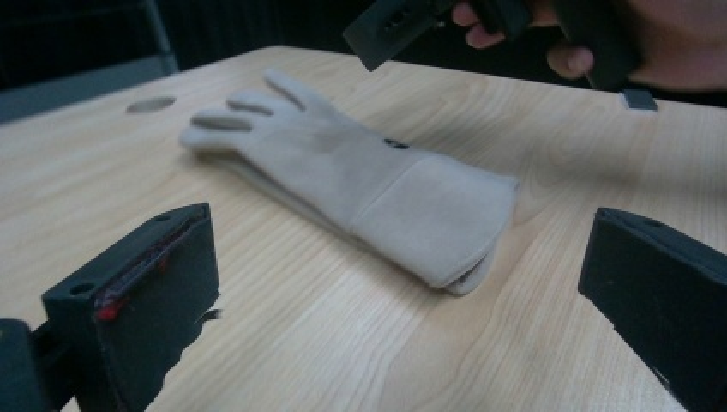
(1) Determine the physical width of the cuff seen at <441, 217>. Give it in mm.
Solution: To grasp the cuff seen at <441, 217>, the gripper must open about 62 millimetres.
